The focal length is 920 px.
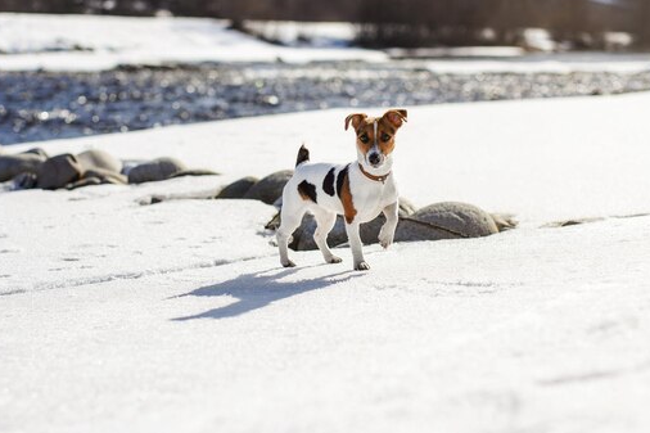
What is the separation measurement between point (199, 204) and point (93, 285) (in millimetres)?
2248

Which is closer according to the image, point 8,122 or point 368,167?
point 368,167

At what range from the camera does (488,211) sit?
717cm

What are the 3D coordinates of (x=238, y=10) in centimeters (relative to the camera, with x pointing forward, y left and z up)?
(5334, 504, 1194)

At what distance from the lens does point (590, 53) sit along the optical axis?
50.1m

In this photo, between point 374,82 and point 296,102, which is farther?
point 374,82

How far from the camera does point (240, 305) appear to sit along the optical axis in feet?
14.6

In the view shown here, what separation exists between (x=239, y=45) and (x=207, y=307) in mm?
42020

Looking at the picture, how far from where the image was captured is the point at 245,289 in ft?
16.0

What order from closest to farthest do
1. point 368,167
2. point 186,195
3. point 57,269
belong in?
point 368,167 < point 57,269 < point 186,195

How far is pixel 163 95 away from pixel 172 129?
27.5ft

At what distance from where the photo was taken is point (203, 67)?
3158 centimetres

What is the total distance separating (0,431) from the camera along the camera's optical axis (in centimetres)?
297

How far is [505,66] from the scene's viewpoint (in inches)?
1352

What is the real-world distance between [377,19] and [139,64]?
2452cm

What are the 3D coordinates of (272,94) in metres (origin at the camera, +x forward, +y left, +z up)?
(21.95, 1.24, 2.91)

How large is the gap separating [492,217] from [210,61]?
2930 cm

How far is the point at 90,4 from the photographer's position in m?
67.3

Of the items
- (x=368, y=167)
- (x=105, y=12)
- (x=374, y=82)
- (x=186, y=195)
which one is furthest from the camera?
(x=105, y=12)

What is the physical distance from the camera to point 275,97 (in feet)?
70.0

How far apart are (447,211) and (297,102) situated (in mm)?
14228

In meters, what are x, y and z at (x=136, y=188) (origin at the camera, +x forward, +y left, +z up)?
(8.68, 1.78, 0.27)

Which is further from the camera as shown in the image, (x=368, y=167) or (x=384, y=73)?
(x=384, y=73)
